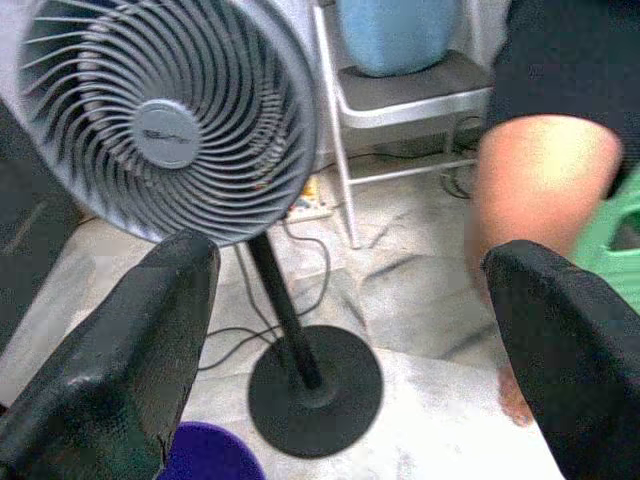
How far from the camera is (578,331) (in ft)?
0.22

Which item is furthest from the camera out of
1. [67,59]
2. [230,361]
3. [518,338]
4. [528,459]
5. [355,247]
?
[355,247]

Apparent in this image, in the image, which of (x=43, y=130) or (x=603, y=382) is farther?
(x=43, y=130)

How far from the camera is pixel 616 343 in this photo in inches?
2.42

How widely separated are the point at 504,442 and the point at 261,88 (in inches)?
29.28

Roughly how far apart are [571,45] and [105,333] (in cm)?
51.9

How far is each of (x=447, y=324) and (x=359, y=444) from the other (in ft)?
1.07

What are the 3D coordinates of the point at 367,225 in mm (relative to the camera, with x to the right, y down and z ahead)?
(143, -31, 1198)

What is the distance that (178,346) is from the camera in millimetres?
75

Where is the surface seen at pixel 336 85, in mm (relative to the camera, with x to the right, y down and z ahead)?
(46, -383, 1037)

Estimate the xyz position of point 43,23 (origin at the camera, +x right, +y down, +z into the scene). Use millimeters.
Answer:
(-205, -159, 306)

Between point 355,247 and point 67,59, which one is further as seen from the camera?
point 355,247

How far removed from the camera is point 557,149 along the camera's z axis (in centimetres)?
40.1

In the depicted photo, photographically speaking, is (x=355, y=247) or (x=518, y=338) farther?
(x=355, y=247)

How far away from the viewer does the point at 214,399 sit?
891mm

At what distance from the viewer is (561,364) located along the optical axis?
0.241 feet

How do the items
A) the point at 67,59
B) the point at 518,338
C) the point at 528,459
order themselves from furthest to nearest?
the point at 528,459 → the point at 67,59 → the point at 518,338

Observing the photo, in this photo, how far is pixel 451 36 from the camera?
1.00 meters

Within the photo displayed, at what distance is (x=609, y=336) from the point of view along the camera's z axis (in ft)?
0.20

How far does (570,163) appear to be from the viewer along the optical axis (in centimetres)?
39.8

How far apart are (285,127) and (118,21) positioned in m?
0.15

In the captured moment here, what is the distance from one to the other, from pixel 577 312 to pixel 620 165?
446 mm

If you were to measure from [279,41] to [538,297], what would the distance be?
0.947 feet
